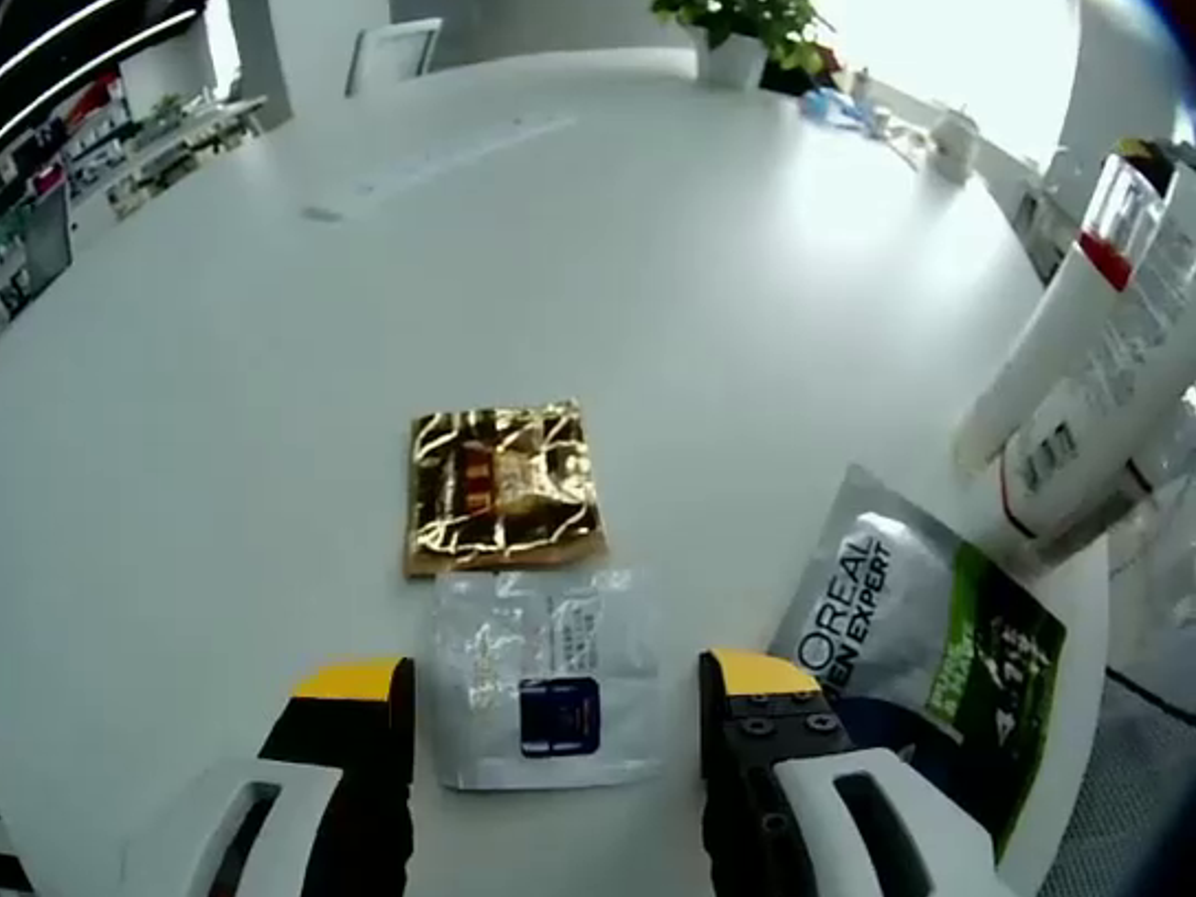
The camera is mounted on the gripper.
is the gold sachet thinner than 2.8 centimetres across
Yes or no?

No

what's the real distance the white table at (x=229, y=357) to the gold sachet at (x=502, y=486)
I need it in cm.

17.0 centimetres

Tell me the distance between the camera and the white table. I need it in cm.

20.0 centimetres

Please tell me the depth of the gold sachet as seen from the camera. I need it in cm.

15.2 centimetres

